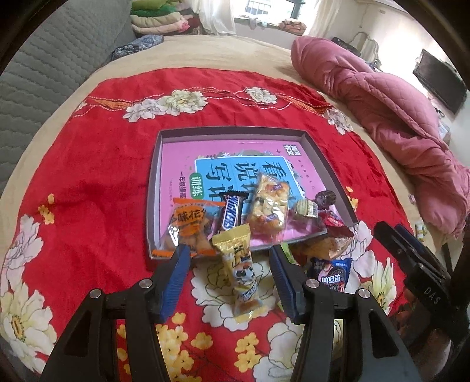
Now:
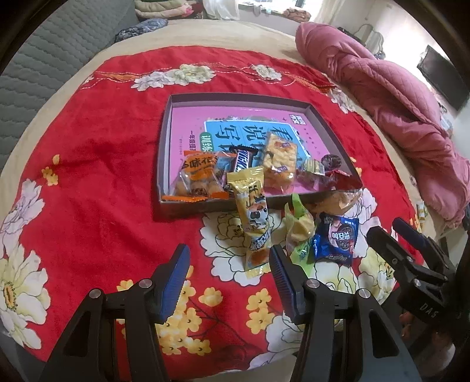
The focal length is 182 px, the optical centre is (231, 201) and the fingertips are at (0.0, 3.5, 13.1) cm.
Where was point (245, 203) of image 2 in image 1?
[231, 263]
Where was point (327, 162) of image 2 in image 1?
[321, 199]
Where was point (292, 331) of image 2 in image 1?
[278, 368]
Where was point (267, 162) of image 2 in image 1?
[257, 210]
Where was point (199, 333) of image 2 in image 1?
[192, 371]
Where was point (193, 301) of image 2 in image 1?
[186, 344]
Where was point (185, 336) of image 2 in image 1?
[180, 373]
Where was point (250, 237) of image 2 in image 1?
[237, 291]
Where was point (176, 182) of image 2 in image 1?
[166, 237]
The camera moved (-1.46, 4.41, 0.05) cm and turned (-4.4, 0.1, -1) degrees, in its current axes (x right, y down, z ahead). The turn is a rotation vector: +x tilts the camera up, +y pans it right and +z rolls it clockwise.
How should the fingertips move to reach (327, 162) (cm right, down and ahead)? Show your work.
Match in image 1: (321, 199)
Lens distortion: too large to triangulate
Estimated depth: about 26.3 cm
Right of the camera: about 15.7 cm
Down from the camera: about -6.4 cm
From the fingertips = (right, down, depth) - fingertips = (15.7, -6.4, 26.3) - (0.0, 3.5, 13.1) = (15.7, -9.9, 13.2) cm
Between the fingers? no
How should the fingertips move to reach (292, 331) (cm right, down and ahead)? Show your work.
Match in image 1: (278, 368)
Lens distortion: too large to triangulate
Estimated depth: about 15.2 cm
Right of the camera: about 6.6 cm
Down from the camera: about 14.1 cm
From the fingertips = (right, down, depth) - fingertips = (6.6, 14.1, 15.2) - (0.0, 3.5, 13.1) = (6.6, 10.6, 2.1) cm
Between the fingers? no
